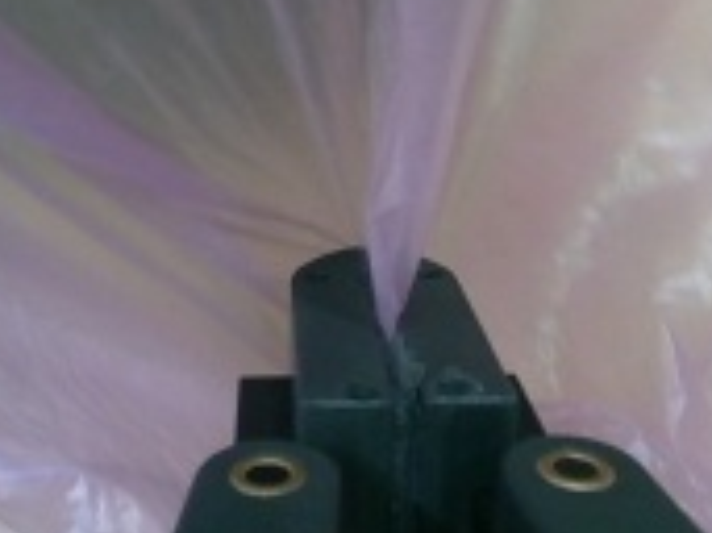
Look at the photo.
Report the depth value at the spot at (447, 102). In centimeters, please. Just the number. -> 14.8
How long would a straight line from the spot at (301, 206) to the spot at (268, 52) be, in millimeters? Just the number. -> 28
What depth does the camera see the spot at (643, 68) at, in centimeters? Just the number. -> 15.3
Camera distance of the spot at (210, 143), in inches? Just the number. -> 6.1
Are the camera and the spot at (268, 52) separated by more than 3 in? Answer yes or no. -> yes
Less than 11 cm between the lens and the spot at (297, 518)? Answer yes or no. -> yes
